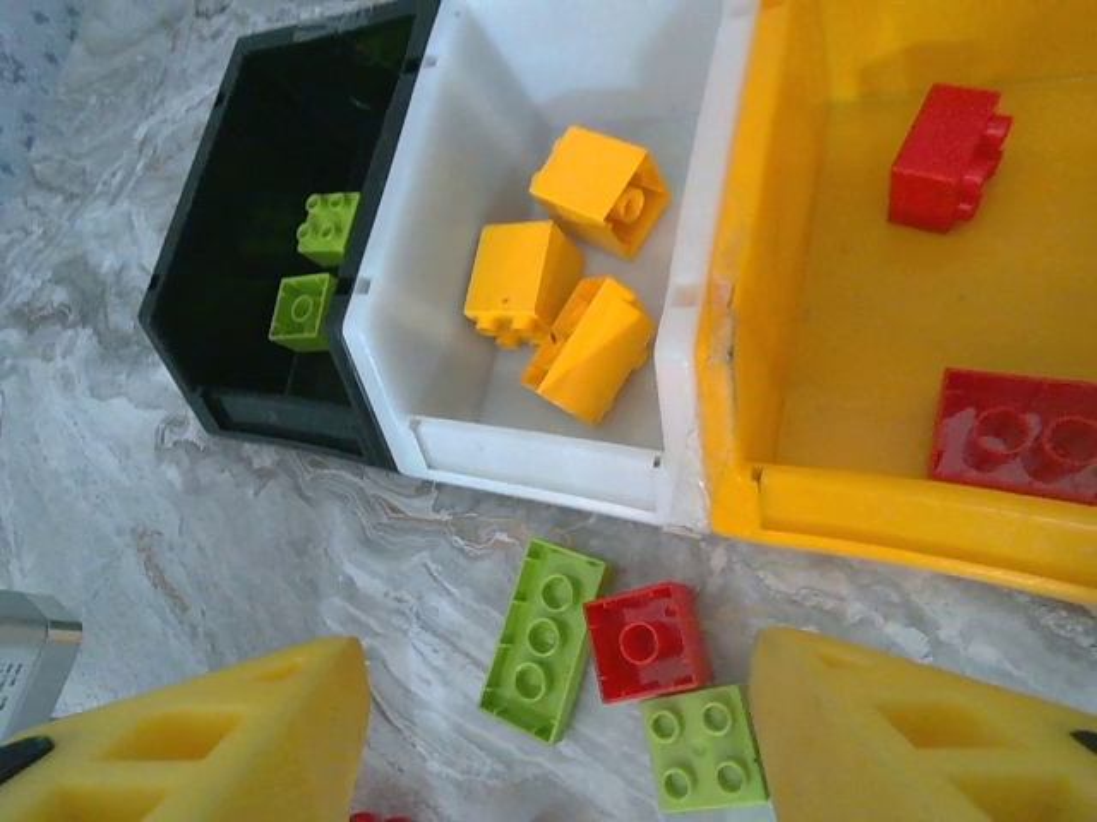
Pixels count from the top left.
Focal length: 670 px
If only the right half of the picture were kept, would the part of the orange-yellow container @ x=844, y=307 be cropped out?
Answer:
no
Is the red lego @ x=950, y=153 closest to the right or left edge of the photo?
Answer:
right
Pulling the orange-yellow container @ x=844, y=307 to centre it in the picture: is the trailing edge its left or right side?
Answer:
right
